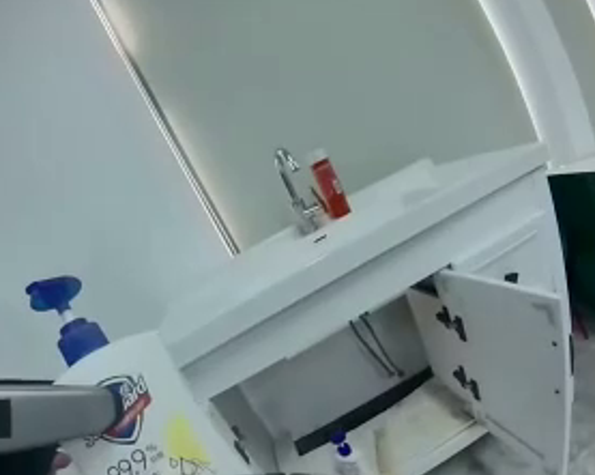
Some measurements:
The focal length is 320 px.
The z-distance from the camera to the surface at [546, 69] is 1.32 m.
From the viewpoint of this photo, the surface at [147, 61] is 1.11 m away.
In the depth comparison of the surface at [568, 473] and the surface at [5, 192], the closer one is the surface at [568, 473].
